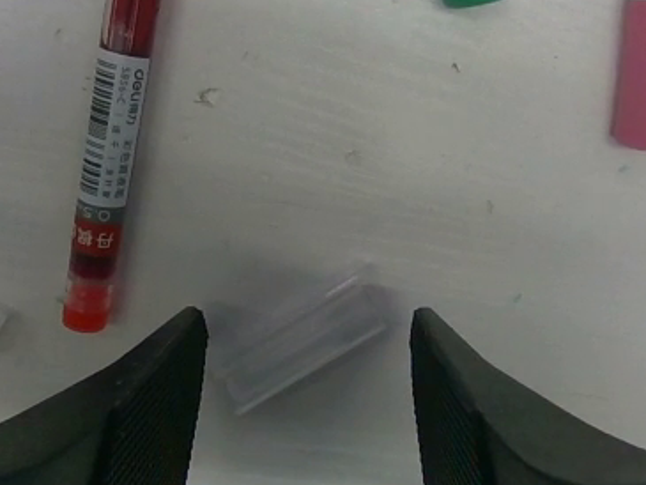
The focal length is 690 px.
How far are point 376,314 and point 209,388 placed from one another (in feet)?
0.140

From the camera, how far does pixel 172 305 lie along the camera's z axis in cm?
15.3

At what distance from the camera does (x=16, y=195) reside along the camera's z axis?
14.1cm

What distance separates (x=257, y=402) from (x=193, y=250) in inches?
1.62

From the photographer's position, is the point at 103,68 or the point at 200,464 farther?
the point at 200,464

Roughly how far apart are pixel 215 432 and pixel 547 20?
0.390 ft

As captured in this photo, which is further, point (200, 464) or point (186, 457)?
point (200, 464)

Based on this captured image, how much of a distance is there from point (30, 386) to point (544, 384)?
122 millimetres

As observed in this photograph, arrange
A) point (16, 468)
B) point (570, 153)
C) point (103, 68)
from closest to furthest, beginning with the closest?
point (16, 468), point (103, 68), point (570, 153)

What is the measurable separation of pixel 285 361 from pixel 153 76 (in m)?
0.070

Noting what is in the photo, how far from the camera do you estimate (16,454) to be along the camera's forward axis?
0.259 ft

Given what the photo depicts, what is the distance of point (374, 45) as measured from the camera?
0.138 meters

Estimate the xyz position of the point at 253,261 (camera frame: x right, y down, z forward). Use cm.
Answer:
(-1.5, 0.4, 15.2)

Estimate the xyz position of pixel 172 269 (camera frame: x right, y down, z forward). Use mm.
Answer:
(-33, 6, 150)

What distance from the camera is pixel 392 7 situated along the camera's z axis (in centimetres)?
13.6

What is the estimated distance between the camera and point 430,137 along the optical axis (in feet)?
0.480

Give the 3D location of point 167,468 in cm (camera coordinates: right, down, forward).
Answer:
(-2.6, 3.8, 11.5)

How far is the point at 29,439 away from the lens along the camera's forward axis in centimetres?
8.4

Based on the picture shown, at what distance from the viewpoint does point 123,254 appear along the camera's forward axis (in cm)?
14.8

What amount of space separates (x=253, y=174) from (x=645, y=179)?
0.088 meters

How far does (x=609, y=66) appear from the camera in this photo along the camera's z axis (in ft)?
0.474

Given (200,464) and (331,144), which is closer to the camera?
(331,144)

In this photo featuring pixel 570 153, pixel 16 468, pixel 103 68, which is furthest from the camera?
pixel 570 153
